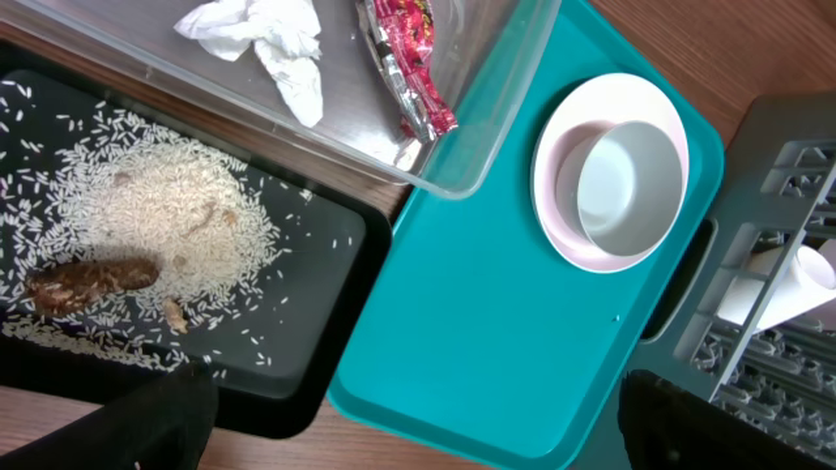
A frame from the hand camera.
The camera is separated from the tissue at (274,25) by 26cm.
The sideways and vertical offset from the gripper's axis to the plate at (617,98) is 18cm to the right and 1cm up.
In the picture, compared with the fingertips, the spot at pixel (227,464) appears lower.
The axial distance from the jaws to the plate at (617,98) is 34cm.
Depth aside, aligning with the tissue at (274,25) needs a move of 9cm to the left and 7cm up.
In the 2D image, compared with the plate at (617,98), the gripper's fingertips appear lower.
